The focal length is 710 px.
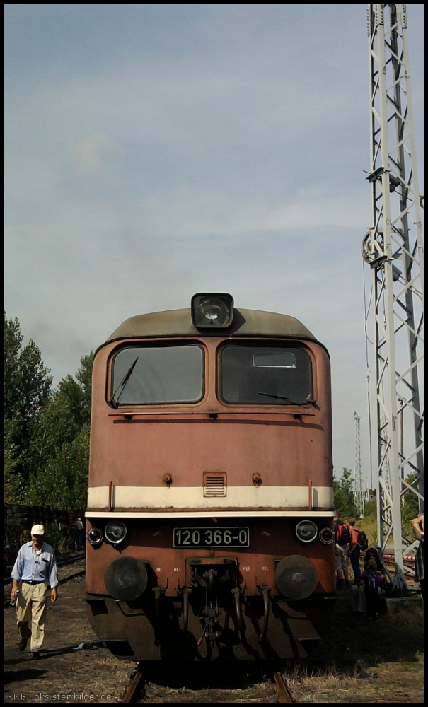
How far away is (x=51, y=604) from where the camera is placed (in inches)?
504

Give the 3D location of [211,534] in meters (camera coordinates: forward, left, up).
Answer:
(6.55, 0.02, -1.67)

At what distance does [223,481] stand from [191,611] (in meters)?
1.20

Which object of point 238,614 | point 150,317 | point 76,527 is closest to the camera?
point 238,614

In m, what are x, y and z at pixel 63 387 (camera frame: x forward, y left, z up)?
(52.84, 11.21, -2.50)

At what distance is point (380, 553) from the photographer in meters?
13.4

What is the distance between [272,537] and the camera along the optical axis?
21.7ft

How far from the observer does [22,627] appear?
28.7 feet

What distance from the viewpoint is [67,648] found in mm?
8922

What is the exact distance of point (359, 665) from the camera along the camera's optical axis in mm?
7555

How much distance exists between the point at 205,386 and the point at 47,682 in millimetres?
3352

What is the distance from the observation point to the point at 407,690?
22.0 feet

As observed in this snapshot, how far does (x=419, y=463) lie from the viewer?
13.6 meters

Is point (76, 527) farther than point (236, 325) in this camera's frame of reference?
Yes

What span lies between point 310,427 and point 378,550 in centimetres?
765

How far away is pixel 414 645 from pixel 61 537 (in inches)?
968

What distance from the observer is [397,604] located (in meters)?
11.8

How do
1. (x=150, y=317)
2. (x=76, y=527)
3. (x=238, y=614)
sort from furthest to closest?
(x=76, y=527), (x=150, y=317), (x=238, y=614)

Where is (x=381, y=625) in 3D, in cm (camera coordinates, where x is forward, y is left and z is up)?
(1043, -246, -399)

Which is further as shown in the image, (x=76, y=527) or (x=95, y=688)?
(x=76, y=527)

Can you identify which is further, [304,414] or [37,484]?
[37,484]

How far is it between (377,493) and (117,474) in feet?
28.3

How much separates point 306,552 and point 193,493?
47.3 inches
